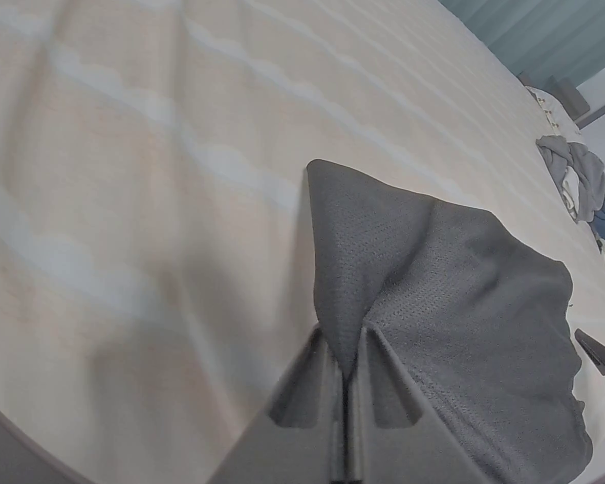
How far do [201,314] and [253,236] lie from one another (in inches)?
1.47

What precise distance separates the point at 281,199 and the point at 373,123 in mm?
104

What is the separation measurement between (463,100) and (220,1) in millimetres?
332

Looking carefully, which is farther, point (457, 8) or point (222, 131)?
point (457, 8)

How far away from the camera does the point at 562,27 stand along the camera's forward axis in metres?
0.699

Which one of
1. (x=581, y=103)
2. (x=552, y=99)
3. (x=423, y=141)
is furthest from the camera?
(x=581, y=103)

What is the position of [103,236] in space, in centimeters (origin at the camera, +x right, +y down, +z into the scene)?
(-7.2, 0.1, 8.6)

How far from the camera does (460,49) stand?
17.39 inches

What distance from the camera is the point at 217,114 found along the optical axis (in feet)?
0.397

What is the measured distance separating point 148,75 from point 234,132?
0.055 metres

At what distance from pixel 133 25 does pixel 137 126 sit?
0.076 meters

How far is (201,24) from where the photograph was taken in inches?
5.15

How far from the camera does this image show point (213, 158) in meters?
0.114

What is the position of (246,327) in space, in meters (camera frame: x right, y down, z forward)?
(-0.021, 0.032, 0.100)

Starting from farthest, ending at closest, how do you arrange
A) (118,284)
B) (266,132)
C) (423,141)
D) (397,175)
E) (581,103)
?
(581,103) > (423,141) > (397,175) > (266,132) > (118,284)

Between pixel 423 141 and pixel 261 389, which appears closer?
pixel 261 389

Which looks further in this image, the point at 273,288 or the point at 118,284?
the point at 273,288

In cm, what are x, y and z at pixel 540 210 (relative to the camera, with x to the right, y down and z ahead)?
(35.8, -3.2, 30.3)

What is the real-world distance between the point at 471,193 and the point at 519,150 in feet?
0.957

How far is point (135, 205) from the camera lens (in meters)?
0.094

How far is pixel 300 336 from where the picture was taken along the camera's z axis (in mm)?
108

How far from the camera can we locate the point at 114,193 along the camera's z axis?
91 mm

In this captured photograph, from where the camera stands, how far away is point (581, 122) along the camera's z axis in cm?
91.9
